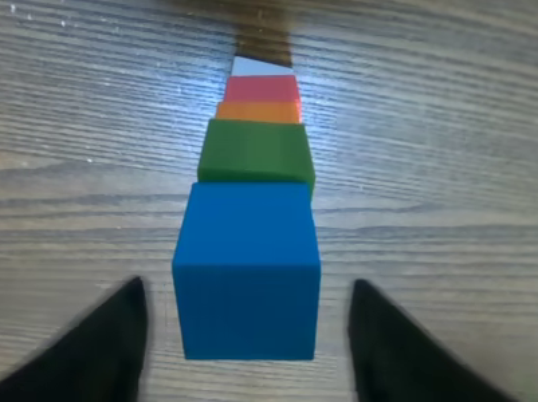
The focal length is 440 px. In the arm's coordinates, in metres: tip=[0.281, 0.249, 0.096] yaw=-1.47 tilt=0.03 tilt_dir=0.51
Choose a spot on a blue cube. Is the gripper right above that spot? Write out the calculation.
Blue cube: pixel (246, 256)
Going straight down, the gripper lands at: (250, 300)
Offset right in the image ≈ -0.001 m
Offset up in the image ≈ 0.023 m
Image right, in the arm's axes = (cos(yaw), sin(yaw)) = (cos(-1.47), sin(-1.47)) = (0.101, -0.995)
Image up, in the arm's axes = (-sin(yaw), cos(yaw)) = (0.995, 0.101)
Move = offset right × image right + offset up × image up = -0.001 × (0.101, -0.995) + 0.023 × (0.995, 0.101) = (0.023, 0.003) m
Target = tip + move = (0.281, 0.249) + (0.023, 0.003) = (0.304, 0.252) m
Distance to move = √(0.023² + 0.003²) = 0.023 m
Lined up (within 0.02 m)? 0.023 ≥ 0.02, so no
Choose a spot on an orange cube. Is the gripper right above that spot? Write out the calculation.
Orange cube: pixel (279, 113)
Going straight down, the gripper lands at: (250, 300)
Offset right in the image ≈ 0.006 m
Offset up in the image ≈ 0.030 m
Image right, in the arm's axes = (cos(yaw), sin(yaw)) = (cos(-1.47), sin(-1.47)) = (0.101, -0.995)
Image up, in the arm's axes = (-sin(yaw), cos(yaw)) = (0.995, 0.101)
Move = offset right × image right + offset up × image up = 0.006 × (0.101, -0.995) + 0.030 × (0.995, 0.101) = (0.030, -0.003) m
Target = tip + move = (0.281, 0.249) + (0.030, -0.003) = (0.311, 0.246) m
Distance to move = √(0.030² + (-0.003)²) = 0.030 m
Lined up (within 0.02 m)? 0.030 ≥ 0.02, so no
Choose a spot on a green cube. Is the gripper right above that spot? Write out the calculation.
Green cube: pixel (255, 152)
Going straight down, the gripper lands at: (250, 300)
Offset right in the image ≈ 0.000 m
Offset up in the image ≈ 0.027 m
Image right, in the arm's axes = (cos(yaw), sin(yaw)) = (cos(-1.47), sin(-1.47)) = (0.101, -0.995)
Image up, in the arm's axes = (-sin(yaw), cos(yaw)) = (0.995, 0.101)
Move = offset right × image right + offset up × image up = 0.000 × (0.101, -0.995) + 0.027 × (0.995, 0.101) = (0.027, 0.003) m
Target = tip + move = (0.281, 0.249) + (0.027, 0.003) = (0.308, 0.252) m
Distance to move = √(0.027² + 0.003²) = 0.027 m
Lined up (within 0.02 m)? 0.027 ≥ 0.02, so no
